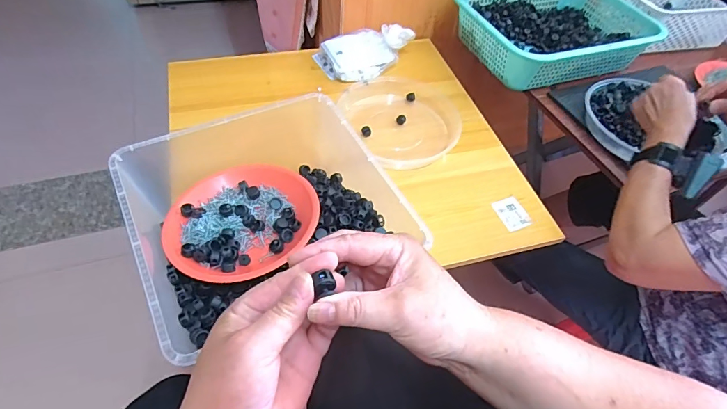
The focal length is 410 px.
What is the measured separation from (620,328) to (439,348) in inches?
25.53

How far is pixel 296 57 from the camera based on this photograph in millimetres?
1017

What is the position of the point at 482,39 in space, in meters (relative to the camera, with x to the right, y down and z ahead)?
(0.275, -0.380, 0.938)

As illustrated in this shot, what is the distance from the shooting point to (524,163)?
1077mm

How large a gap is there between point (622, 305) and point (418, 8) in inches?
32.70

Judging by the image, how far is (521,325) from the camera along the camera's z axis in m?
0.279

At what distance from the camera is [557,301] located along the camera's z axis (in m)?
0.820

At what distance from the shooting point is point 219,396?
0.224 meters

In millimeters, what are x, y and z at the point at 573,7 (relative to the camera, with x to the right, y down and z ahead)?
(600, -562, 1166)

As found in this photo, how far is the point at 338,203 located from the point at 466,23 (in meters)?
0.658

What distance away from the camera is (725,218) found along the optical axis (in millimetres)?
513

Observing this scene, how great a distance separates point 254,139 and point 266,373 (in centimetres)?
52.2

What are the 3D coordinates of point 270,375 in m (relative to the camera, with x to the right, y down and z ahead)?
(-0.054, 0.099, 0.236)

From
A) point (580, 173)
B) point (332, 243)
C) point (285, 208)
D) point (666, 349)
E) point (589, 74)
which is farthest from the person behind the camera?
point (580, 173)

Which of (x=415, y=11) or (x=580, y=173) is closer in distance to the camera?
(x=415, y=11)

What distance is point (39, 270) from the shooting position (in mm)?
1128

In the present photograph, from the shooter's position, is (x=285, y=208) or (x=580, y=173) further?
(x=580, y=173)

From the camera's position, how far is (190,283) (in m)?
0.483

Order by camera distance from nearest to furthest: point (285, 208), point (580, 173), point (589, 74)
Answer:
point (285, 208) → point (589, 74) → point (580, 173)

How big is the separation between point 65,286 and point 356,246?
1225mm

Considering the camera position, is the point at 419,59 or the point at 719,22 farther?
the point at 719,22

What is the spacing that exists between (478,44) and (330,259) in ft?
2.793

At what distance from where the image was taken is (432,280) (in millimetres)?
267
